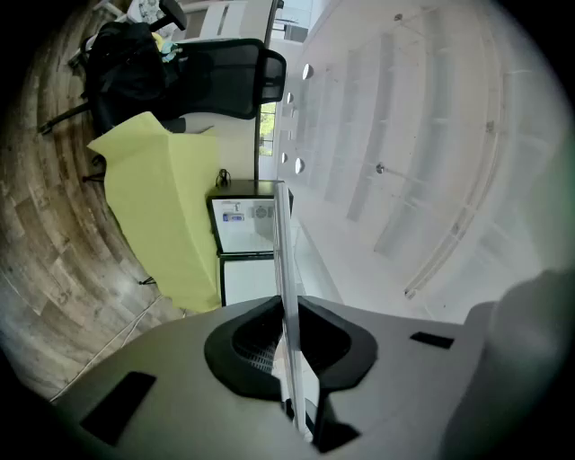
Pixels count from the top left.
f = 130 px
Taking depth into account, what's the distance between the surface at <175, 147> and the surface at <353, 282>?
98.7 inches
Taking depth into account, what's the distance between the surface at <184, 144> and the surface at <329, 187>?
153.3 inches
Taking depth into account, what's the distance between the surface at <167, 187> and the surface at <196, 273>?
18.5 inches
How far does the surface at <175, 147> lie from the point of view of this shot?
13.7 inches
